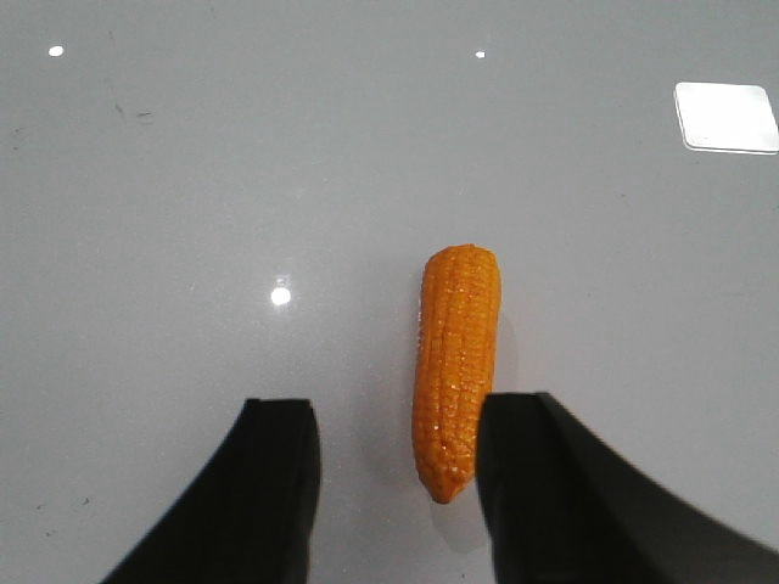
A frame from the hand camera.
A grasp on the corn @ (455, 364) requires a jaw opening of about four centimetres.
Lengthwise, the corn @ (455, 364) comes in at around thirteen centimetres.
The range from the camera to the corn @ (455, 364) is twenty-nine centimetres.
